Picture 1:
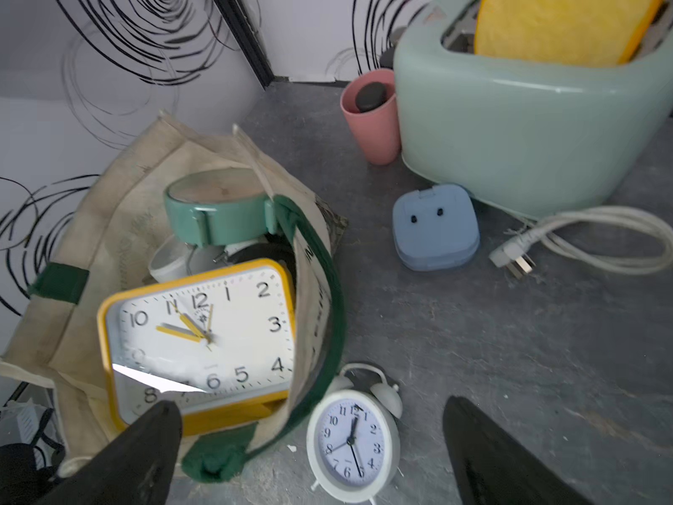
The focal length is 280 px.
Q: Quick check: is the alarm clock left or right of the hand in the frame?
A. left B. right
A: A
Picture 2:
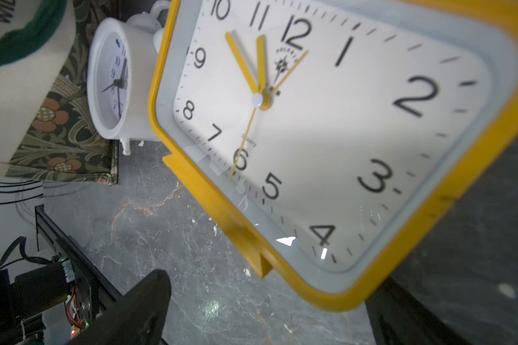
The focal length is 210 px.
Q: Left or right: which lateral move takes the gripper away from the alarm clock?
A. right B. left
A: B
